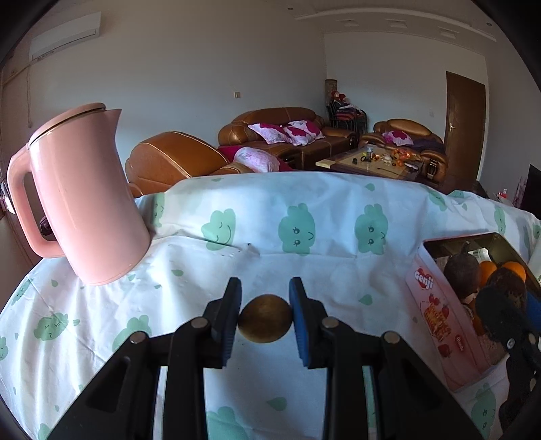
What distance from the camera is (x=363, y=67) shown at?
9.325 ft

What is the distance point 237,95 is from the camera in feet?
7.63

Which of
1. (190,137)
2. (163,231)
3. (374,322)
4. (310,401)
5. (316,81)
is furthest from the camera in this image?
(316,81)

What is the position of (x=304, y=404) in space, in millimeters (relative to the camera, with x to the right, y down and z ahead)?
(27, 118, 104)

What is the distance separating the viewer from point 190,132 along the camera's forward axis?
2.11m

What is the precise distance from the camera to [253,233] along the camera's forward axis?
0.833 feet

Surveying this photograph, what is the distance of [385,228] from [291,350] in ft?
0.58

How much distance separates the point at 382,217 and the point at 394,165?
1.75 meters

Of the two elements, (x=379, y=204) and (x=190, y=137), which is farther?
(x=190, y=137)

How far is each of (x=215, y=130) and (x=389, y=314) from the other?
2.67 meters

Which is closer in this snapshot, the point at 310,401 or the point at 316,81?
the point at 310,401

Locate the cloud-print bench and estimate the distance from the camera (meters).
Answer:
(271,257), 0.233 meters

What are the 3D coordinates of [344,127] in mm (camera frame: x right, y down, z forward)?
(1532, -1992, 3387)

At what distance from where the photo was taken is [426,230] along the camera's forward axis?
0.694 feet

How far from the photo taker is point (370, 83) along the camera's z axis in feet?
9.69

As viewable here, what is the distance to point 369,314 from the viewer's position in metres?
0.16

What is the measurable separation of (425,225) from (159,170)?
49.02 inches

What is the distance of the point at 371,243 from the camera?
22.3cm

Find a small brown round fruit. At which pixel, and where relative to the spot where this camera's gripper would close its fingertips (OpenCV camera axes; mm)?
(265, 318), offset (1, 9, -33)
